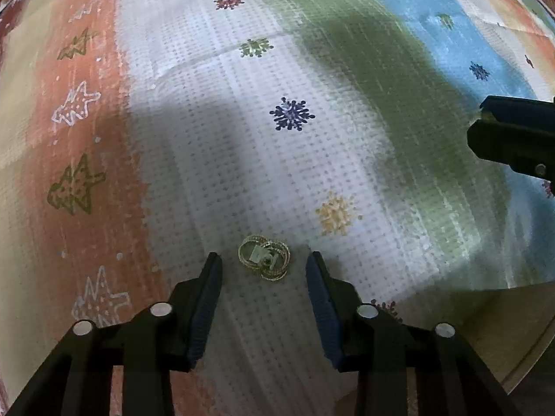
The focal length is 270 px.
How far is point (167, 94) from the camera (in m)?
0.14
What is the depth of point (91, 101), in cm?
14.6
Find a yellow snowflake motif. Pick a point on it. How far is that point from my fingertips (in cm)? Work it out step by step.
Where the fingertips would meet: pixel (263, 265), depth: about 13.1 cm
Yellow snowflake motif: pixel (336, 213), depth: about 12.8 cm
Forward = object depth - fingertip depth = 12.8 - 13.1 = -0.3 cm
Right of the fingertips: about 3.6 cm
Down from the fingertips: about -2.6 cm
Distance = sqrt(forward^2 + right^2 + down^2) = sqrt((-0.3)^2 + 3.6^2 + (-2.6)^2) = 4.5 cm
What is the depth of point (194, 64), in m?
0.15
